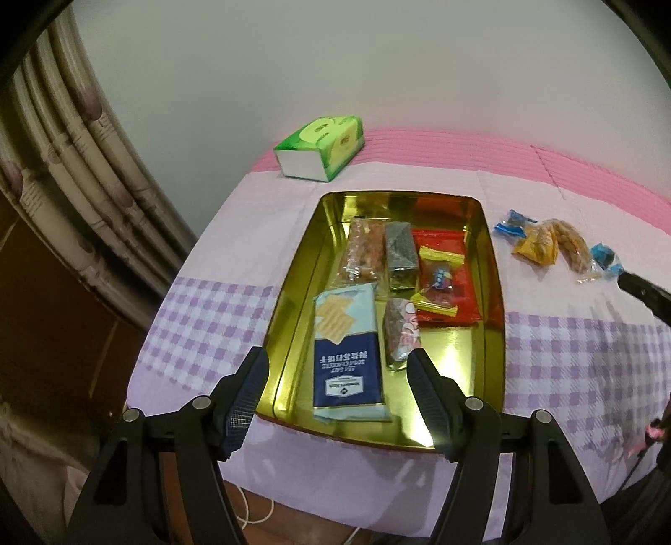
Q1. Locate the gold tin with one point.
A1. (289, 336)

Q2. what depth is the surface at (262, 190) at
Use millimetres. Tell me briefly.
A2. It's 403 mm away.

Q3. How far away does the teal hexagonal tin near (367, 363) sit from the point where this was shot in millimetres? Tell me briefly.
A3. I can't see the teal hexagonal tin here.

